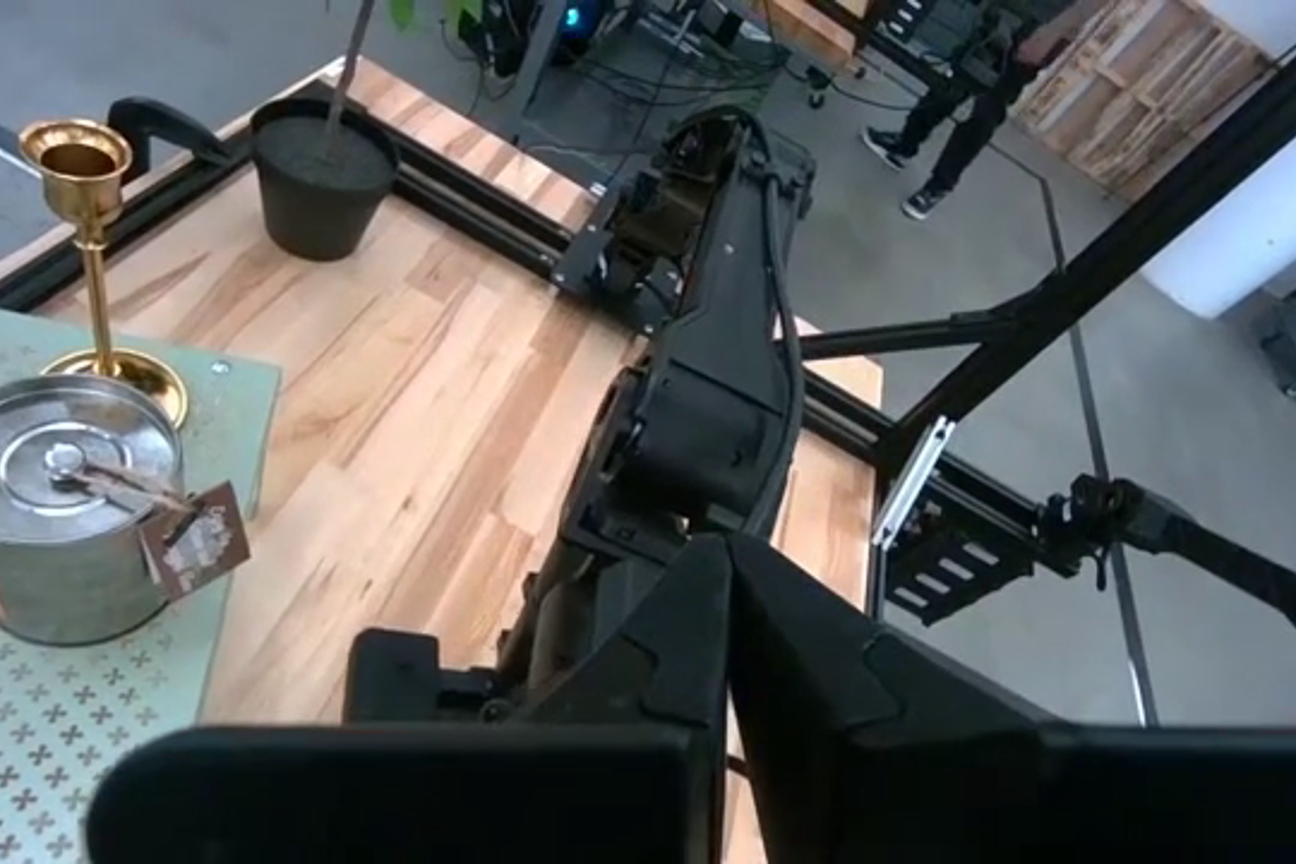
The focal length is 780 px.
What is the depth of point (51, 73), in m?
1.788
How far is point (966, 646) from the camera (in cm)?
208.8
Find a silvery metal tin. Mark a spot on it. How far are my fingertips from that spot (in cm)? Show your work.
Where the fingertips would meet: at (730, 573), depth ≈ 11.0 cm
Silvery metal tin: at (46, 536), depth ≈ 26.3 cm
Ahead = object depth − fingertip depth = 26.3 − 11.0 = 15.3 cm
Right of the fingertips ≈ -21.9 cm
Down from the fingertips ≈ 1.5 cm
Straight-line distance = √(ahead² + right² + down²) = √(15.3² + (-21.9)² + 1.5²) = 26.8 cm
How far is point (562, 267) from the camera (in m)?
0.838
